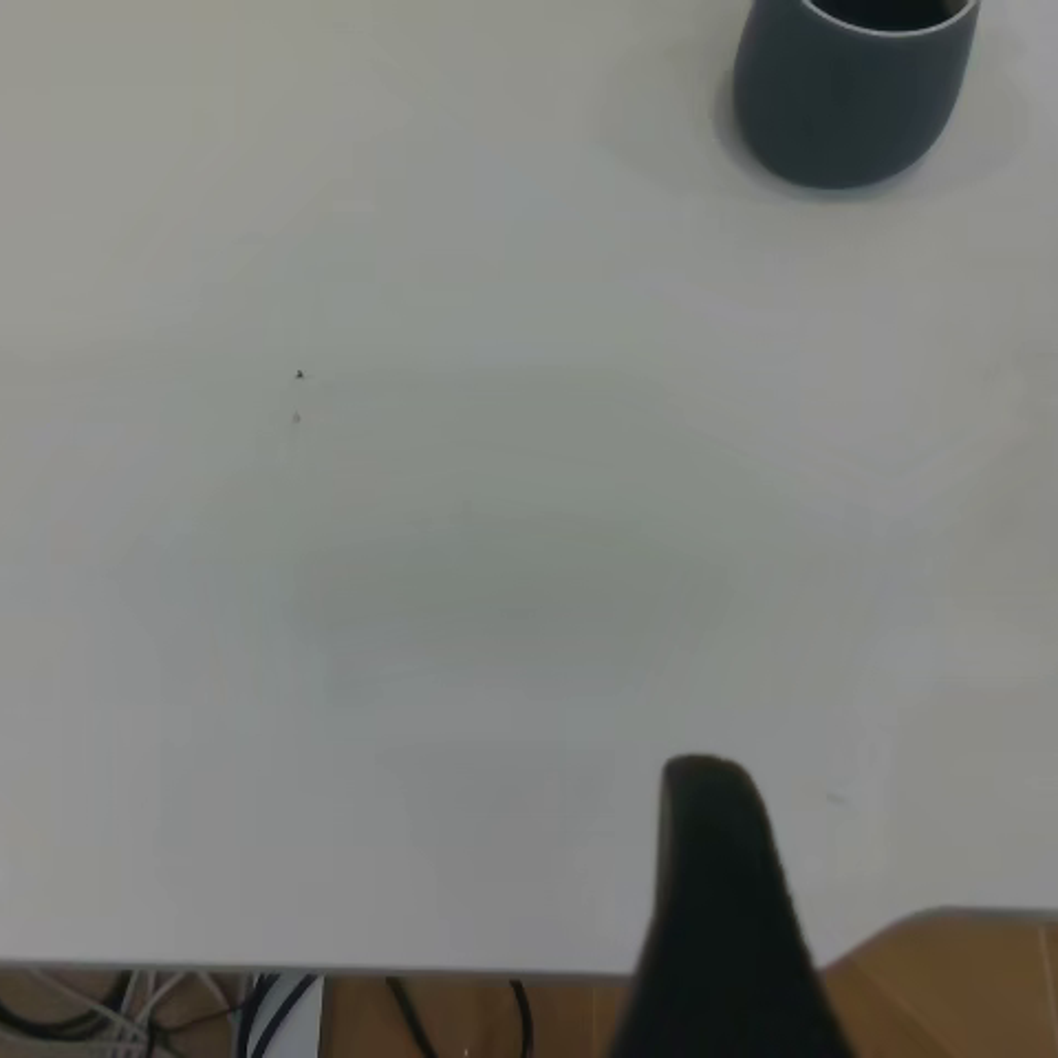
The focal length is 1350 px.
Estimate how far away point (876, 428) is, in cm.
54.9
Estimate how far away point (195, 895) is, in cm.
47.5
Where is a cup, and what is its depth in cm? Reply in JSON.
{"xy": [849, 100], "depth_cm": 54.6}
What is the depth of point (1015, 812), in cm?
48.6
